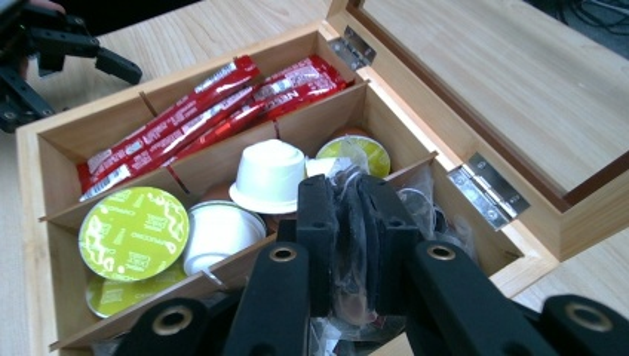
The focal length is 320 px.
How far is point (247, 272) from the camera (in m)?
0.174
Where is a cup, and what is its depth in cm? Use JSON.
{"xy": [272, 168], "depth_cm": 18.4}
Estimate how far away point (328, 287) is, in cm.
7.9
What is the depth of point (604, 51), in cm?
33.2
